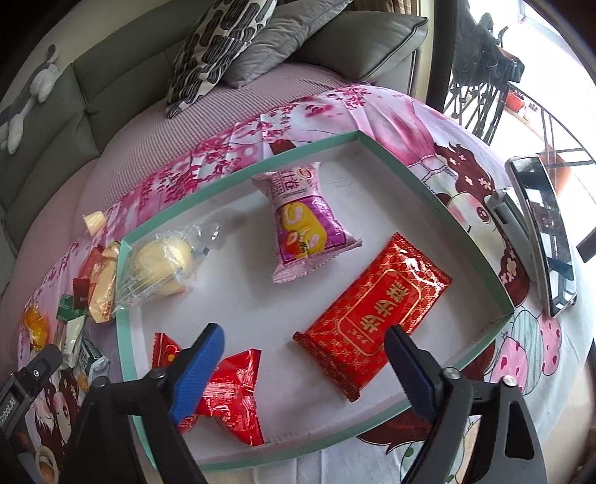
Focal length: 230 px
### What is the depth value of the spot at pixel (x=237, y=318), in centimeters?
16.9 centimeters

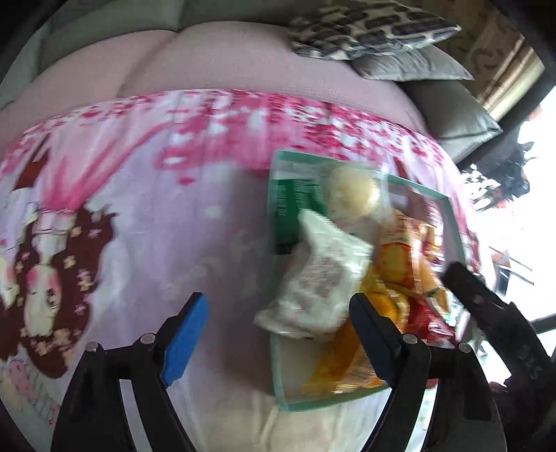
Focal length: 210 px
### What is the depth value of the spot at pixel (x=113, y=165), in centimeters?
17.9 centimeters

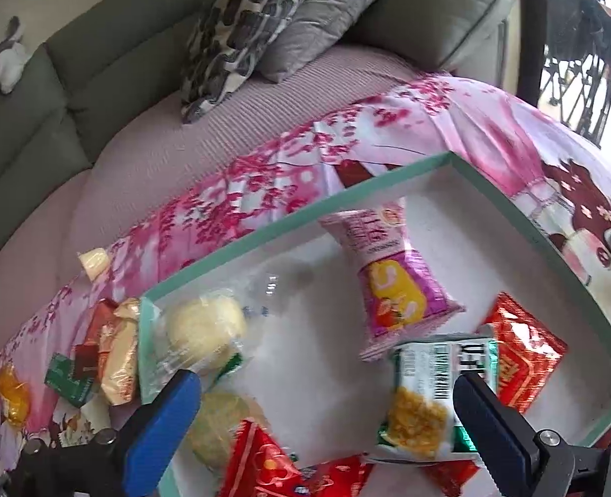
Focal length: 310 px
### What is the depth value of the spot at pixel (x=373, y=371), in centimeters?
17.0 centimeters

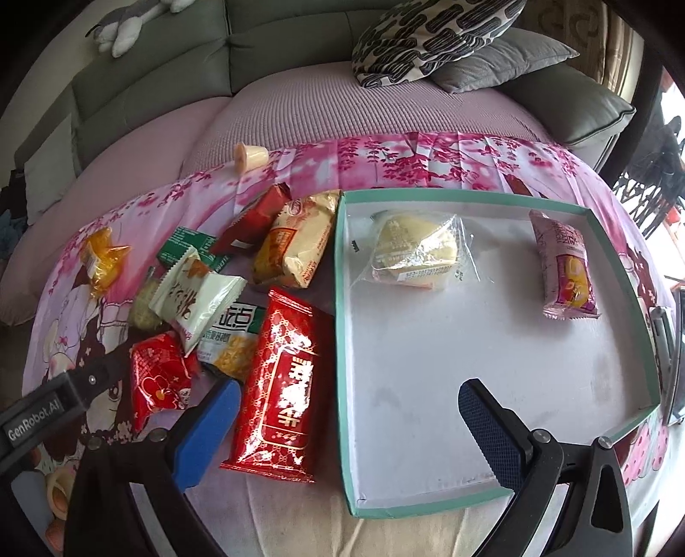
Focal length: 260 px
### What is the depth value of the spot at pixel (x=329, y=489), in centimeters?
13.6 centimeters

